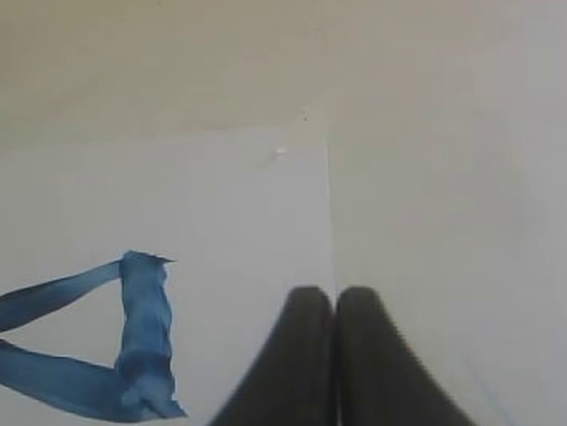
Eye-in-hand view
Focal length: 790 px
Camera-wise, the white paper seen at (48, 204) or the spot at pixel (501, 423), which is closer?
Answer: spot at pixel (501, 423)
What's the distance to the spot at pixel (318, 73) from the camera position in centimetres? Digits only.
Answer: 46.7
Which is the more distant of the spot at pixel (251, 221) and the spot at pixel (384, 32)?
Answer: spot at pixel (384, 32)
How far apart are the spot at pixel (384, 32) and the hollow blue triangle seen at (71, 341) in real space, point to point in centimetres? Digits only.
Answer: 27.5
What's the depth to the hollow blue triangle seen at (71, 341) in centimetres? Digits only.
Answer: 33.6
